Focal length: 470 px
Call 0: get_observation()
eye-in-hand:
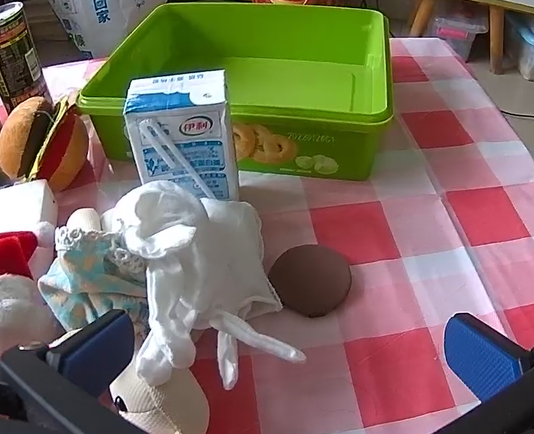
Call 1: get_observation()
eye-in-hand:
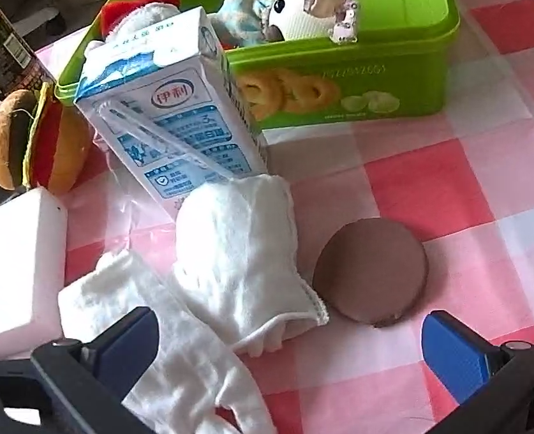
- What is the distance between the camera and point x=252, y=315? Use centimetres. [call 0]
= 29.2
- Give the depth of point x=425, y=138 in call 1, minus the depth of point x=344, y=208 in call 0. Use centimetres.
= -10.3
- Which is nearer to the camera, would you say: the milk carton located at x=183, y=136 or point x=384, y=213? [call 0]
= milk carton located at x=183, y=136
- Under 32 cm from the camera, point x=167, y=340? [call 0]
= yes
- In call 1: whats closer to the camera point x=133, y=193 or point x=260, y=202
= point x=260, y=202
